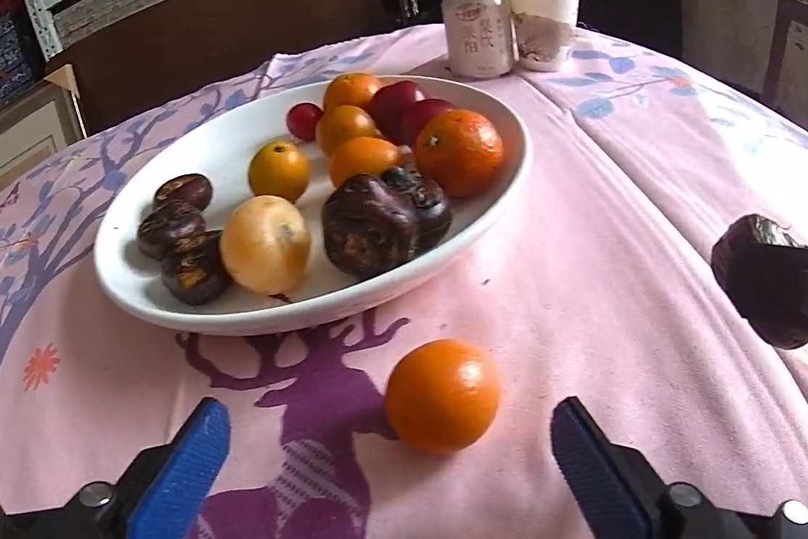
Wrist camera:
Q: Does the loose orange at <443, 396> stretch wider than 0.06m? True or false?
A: false
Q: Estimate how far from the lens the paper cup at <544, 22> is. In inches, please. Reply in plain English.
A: The camera is separated from the paper cup at <544, 22> by 13.2in.
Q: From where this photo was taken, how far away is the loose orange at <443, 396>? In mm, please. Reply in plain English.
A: From the lens, the loose orange at <443, 396> is about 125mm away.
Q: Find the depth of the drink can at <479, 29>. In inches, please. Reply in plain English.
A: The drink can at <479, 29> lies at roughly 13.6in from the camera.
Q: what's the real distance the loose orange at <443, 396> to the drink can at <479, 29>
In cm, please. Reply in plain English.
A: The estimated distance from the drink can at <479, 29> to the loose orange at <443, 396> is 34.6cm.
